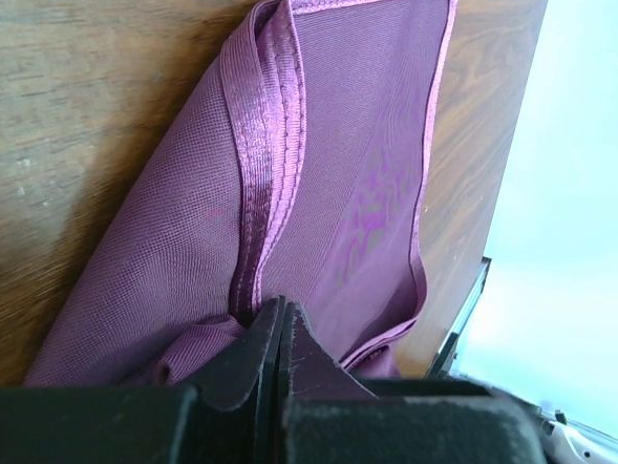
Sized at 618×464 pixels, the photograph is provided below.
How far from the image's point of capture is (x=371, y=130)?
0.178 metres

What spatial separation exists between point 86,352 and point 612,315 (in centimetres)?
78.7

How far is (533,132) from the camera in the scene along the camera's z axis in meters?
0.606

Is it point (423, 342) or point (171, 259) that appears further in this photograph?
point (423, 342)

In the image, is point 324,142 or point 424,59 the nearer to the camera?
point 324,142

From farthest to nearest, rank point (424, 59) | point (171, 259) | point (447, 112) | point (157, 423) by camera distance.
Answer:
point (447, 112) → point (424, 59) → point (171, 259) → point (157, 423)

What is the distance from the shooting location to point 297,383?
0.249 feet

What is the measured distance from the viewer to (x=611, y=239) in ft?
1.993

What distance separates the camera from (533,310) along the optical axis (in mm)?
724

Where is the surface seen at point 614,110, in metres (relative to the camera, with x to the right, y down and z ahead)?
(0.406, -0.161, 0.542)

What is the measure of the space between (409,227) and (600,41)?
469 millimetres

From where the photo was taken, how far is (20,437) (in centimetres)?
3.1

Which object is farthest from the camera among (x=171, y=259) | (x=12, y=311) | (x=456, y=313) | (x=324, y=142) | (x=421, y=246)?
(x=456, y=313)

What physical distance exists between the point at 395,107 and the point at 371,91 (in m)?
0.029

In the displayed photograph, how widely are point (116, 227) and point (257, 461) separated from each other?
5.4cm

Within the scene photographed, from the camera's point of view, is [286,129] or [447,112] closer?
[286,129]

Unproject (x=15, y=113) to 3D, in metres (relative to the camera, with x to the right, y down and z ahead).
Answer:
(-0.048, -0.019, 0.066)

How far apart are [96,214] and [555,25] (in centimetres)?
64.5

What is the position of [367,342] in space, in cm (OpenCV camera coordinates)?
(3.5, 6.6, 24.3)

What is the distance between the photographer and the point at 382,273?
0.242 meters

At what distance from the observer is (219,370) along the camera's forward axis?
0.083m

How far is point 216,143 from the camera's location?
0.320ft

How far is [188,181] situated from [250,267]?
1.48 inches
